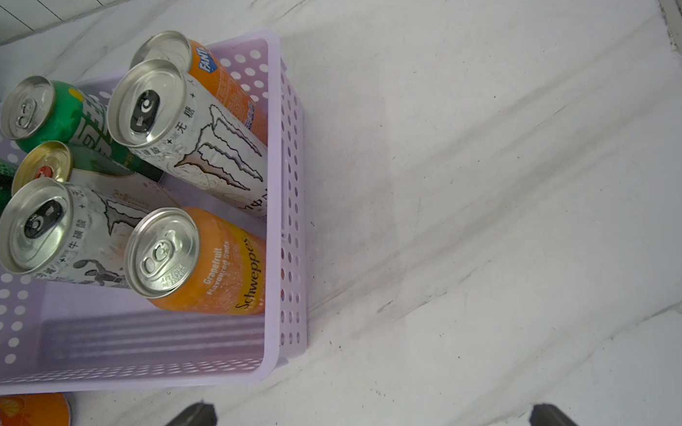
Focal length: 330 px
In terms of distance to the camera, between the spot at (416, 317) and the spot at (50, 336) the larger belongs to the spot at (50, 336).
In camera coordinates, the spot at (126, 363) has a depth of 0.333 m.
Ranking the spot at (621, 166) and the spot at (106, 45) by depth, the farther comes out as the spot at (106, 45).
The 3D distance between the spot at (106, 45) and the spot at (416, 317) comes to 0.539 m.
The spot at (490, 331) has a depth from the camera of 0.240 m.
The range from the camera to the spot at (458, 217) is 0.273 m.
